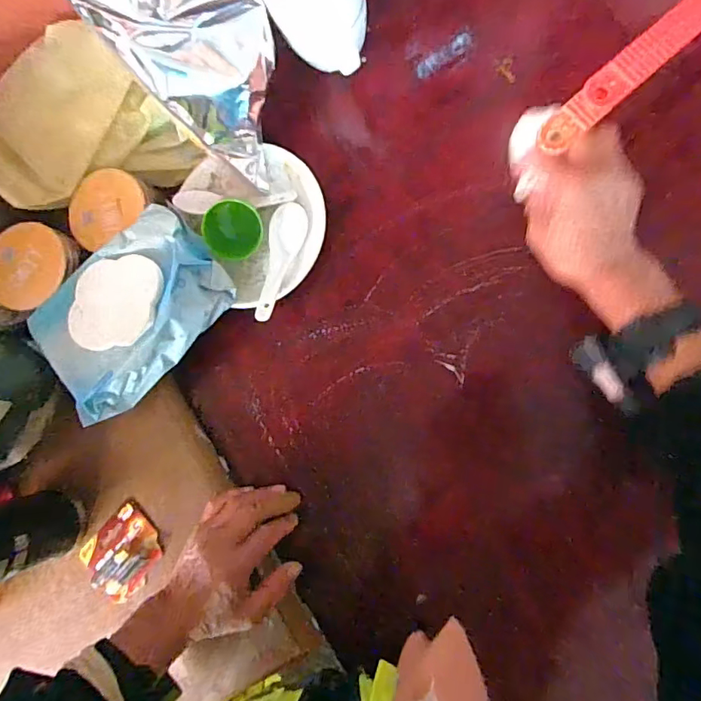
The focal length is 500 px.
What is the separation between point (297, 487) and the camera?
47.9 centimetres

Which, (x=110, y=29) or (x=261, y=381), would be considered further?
(x=261, y=381)

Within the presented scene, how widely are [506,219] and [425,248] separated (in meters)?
0.074

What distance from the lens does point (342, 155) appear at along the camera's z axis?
0.480 m

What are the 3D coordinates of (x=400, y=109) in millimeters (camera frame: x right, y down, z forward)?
(49, -234, 485)

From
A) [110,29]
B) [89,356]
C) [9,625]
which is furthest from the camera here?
[9,625]

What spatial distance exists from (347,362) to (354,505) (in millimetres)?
135

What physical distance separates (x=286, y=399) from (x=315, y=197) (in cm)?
19.5

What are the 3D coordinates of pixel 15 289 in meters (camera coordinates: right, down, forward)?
(-0.307, -0.056, 0.458)

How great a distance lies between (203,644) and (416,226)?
428 mm

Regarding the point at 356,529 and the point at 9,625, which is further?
the point at 9,625

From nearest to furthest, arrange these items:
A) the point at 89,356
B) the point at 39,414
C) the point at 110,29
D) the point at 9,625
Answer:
the point at 110,29 < the point at 89,356 < the point at 39,414 < the point at 9,625

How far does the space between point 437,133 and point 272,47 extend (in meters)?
0.163

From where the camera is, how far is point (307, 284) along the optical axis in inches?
18.59

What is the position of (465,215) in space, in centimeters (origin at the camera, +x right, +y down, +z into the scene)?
(10.3, -12.1, 45.0)

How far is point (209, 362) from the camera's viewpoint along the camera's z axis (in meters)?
0.497

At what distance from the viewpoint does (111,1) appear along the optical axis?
35.1cm

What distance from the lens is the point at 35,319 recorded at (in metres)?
0.452

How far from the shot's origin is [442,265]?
0.453 metres

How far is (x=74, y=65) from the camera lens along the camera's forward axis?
453mm

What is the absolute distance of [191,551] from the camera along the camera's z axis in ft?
1.443

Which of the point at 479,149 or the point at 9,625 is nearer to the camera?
the point at 479,149

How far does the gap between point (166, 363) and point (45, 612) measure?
30.0cm
